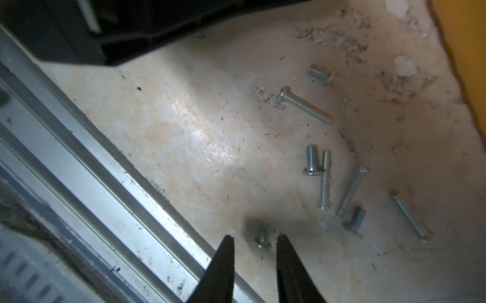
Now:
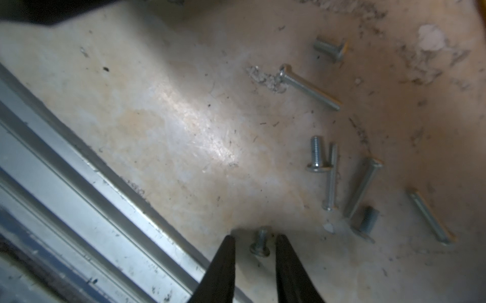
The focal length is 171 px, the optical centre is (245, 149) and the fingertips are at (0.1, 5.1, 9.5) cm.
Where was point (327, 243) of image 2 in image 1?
[322, 238]
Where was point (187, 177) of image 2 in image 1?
[202, 178]
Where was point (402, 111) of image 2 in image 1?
[383, 125]
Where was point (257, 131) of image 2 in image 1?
[261, 140]
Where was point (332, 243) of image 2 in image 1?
[326, 239]
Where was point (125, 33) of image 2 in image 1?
[156, 61]
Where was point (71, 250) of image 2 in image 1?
[99, 240]
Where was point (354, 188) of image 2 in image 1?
[345, 190]
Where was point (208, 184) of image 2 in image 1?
[219, 185]
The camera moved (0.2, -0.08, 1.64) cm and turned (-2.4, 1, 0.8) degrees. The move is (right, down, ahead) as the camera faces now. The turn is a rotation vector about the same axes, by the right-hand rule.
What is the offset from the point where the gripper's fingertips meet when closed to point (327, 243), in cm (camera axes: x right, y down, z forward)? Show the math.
In image 1: (322, 238)
Lens distortion: small
With the camera's turn undone = (322, 238) rotated by (2.4, -1, -0.8) degrees = (318, 227)
Parallax in y = 227 − 243 = -16 px
Pixels from centre = 227 − 149 = 78 px
Depth = (focal length × move down − pixels from centre × move ahead) ÷ parallax = (171 × (-0.08) − 78 × 1.64) ÷ (-16) = (-13.68 − 127.92) ÷ (-16) = -141.6 ÷ (-16) = 8.8 cm
Right of the camera ≈ 4.3 cm
Down from the camera ≈ 4.5 cm
From the fingertips = (right, down, depth) − fingertips = (4.3, 4.5, 8.8) − (0.1, 5.1, 9.5) = (4.2, -0.6, -0.7) cm
Between the fingers? maybe
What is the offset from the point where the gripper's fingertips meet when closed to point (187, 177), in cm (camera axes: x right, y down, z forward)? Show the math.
In image 1: (202, 178)
Lens distortion: small
With the camera's turn undone = (202, 178) rotated by (2.4, -1, -0.8) degrees = (199, 171)
Parallax in x = 199 − 187 = 12 px
Pixels from centre = 199 − 245 = -46 px
Depth = (focal length × move right − pixels from centre × move ahead) ÷ parallax = (171 × 0.2 − (-46) × 1.64) ÷ 12 = (34.2 − (-75.44)) ÷ 12 = 109.64 ÷ 12 = 9.1 cm
Right of the camera = (x − centre x) × depth ÷ focal length = (187 − 245) × 9.1 ÷ 171 = -3.1 cm
Down from the camera = (y − centre y) × depth ÷ focal length = (177 − 149) × 9.1 ÷ 171 = 1.5 cm
From the fingertips = (right, down, depth) − fingertips = (-3.1, 1.5, 9.1) − (0.1, 5.1, 9.5) = (-3.2, -3.6, -0.4) cm
Between the fingers? no
